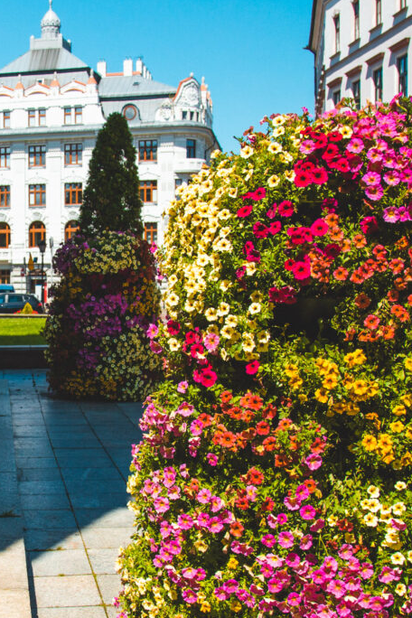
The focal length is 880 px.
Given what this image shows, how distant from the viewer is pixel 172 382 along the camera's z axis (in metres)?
3.76

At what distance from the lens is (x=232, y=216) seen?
3.61 m

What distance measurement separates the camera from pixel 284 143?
3.66m

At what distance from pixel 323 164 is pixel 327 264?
1.43 feet

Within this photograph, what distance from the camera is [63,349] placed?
41.9 ft

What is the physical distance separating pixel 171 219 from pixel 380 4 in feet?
118

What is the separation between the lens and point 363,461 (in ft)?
10.8

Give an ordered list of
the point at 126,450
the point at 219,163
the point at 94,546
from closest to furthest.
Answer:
the point at 219,163 < the point at 94,546 < the point at 126,450

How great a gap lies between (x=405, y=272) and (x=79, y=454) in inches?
218

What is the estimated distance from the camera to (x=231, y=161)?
3.81 m

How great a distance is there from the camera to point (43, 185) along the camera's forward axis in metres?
66.4

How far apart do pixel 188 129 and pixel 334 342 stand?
60849 millimetres

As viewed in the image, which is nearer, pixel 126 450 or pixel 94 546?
pixel 94 546

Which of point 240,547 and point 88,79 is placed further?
point 88,79

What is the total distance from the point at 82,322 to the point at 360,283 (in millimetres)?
9562

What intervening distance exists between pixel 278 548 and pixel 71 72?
68.1 m

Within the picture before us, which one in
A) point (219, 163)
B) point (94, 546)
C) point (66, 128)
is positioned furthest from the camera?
point (66, 128)

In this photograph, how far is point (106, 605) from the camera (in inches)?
175

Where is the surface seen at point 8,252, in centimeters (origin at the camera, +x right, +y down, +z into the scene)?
(-1462, -417, 6627)

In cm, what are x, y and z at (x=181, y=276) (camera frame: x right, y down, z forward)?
(-11, -14, 379)

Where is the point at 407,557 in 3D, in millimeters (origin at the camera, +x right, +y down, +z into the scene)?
(737, 905, 3162)

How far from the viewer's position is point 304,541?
126 inches

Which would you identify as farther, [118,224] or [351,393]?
[118,224]
